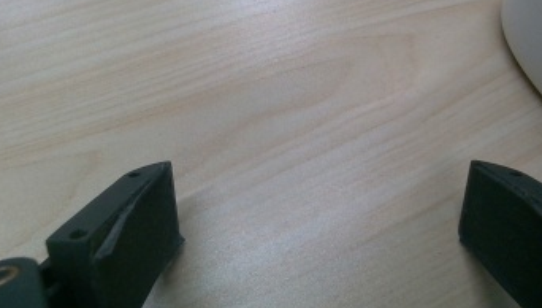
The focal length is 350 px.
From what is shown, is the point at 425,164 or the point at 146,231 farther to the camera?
the point at 425,164

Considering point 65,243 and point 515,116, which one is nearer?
point 65,243

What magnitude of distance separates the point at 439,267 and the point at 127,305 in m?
0.091

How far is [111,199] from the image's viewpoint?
73mm

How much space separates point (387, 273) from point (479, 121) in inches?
2.80

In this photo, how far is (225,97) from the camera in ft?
0.454

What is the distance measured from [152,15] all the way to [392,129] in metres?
0.118

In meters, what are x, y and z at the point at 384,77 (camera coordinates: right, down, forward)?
(0.047, -0.032, 0.140)

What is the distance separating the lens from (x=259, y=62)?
0.145 meters

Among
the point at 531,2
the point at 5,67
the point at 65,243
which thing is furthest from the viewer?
the point at 5,67

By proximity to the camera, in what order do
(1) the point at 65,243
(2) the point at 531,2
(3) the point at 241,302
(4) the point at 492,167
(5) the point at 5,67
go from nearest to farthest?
(1) the point at 65,243 → (4) the point at 492,167 → (3) the point at 241,302 → (2) the point at 531,2 → (5) the point at 5,67

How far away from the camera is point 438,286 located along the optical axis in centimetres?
10.5

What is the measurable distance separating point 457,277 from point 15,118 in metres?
0.171

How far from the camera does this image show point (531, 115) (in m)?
0.130

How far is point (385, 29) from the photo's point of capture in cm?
15.1

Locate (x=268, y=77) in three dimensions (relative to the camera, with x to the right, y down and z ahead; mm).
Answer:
(-1, -32, 142)

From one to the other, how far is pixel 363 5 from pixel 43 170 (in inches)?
5.87

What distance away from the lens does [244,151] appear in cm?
12.8

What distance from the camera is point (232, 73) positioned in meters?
0.143

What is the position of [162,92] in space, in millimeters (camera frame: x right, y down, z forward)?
(-44, -25, 141)

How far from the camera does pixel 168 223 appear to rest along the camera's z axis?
8.9 centimetres

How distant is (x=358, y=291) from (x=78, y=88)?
0.132 metres

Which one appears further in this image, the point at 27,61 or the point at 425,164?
the point at 27,61
